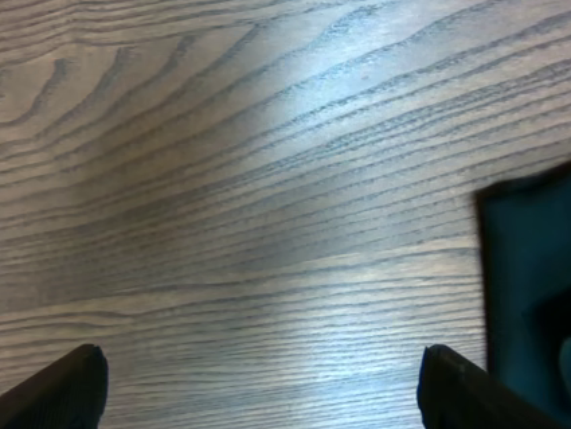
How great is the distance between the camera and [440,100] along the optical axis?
0.21 metres

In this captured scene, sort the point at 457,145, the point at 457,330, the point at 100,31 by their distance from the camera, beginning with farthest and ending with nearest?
the point at 457,330 → the point at 457,145 → the point at 100,31

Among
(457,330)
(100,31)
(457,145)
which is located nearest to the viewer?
(100,31)

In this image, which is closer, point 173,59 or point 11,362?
point 173,59

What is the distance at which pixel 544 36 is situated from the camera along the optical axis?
0.21 metres

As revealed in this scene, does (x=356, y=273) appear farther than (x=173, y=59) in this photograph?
Yes

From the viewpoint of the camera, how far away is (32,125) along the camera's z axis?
206mm

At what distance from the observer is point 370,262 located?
23.3 centimetres

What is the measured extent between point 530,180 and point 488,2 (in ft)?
0.29

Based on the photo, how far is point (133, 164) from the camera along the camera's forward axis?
0.21 metres

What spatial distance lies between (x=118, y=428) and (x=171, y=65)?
0.675 ft

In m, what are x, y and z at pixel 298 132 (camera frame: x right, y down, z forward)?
(0.006, -0.040, 0.214)

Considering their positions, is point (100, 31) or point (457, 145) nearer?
point (100, 31)

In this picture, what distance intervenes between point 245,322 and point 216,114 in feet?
0.36

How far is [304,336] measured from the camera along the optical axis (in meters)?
0.24

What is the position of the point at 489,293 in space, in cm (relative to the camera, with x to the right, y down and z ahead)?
(11.1, 4.3, 24.2)

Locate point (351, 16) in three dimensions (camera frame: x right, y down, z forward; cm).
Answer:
(3.0, -9.1, 20.3)

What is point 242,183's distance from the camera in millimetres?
219

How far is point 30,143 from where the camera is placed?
8.17 inches

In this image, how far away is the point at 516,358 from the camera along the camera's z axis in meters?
0.24

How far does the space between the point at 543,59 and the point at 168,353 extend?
0.24 metres

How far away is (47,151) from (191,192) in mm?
73

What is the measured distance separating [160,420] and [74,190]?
0.14 metres
